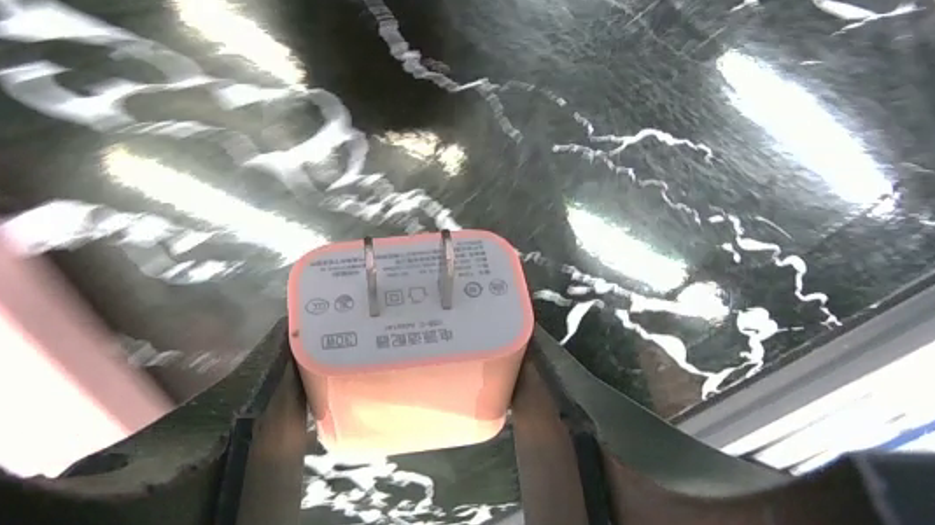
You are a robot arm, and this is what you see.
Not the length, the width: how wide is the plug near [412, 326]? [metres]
0.040 metres

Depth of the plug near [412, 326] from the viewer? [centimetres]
11.7 centimetres

